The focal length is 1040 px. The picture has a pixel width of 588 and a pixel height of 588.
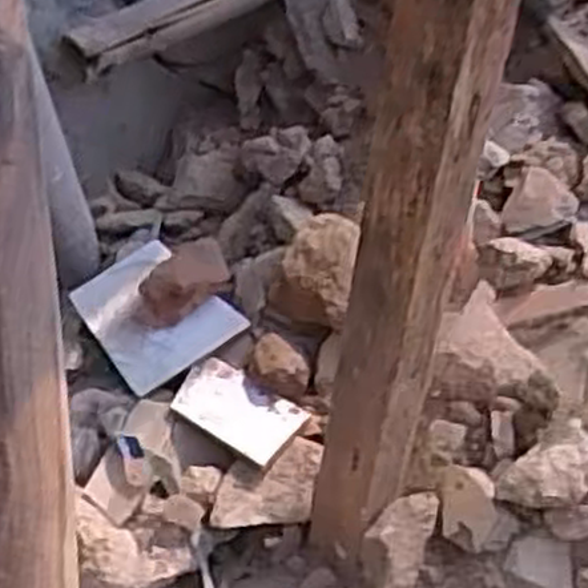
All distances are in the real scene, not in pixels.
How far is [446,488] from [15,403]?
531 mm

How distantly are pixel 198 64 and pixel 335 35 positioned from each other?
204 mm

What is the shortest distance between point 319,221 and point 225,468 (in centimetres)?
26.4

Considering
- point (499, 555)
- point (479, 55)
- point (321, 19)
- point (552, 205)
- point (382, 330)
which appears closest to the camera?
point (479, 55)

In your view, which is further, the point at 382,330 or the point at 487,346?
the point at 487,346

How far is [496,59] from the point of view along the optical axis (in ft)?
1.902

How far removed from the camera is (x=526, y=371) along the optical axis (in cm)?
85.9

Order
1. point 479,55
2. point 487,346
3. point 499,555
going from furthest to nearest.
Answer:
point 487,346 > point 499,555 > point 479,55

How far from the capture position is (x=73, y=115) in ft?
3.867

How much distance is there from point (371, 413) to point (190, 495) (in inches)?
8.96

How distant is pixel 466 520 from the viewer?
0.816m

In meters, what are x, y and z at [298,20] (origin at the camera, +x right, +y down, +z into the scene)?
(0.005, -0.311, 1.224)

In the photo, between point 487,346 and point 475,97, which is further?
point 487,346

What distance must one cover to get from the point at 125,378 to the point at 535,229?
42.5cm

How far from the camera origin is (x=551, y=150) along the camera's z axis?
1.073m

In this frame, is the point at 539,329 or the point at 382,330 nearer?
the point at 382,330

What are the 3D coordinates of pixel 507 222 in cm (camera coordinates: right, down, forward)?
(20.4, -6.7, 101.0)

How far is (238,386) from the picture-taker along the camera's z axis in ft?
3.243

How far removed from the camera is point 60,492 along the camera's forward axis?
36.8 centimetres

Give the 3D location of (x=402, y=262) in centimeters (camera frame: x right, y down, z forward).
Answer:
(6.8, -1.9, 65.7)

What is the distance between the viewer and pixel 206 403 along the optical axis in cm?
96.9

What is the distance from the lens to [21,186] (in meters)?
0.367

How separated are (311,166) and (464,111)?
1.763ft
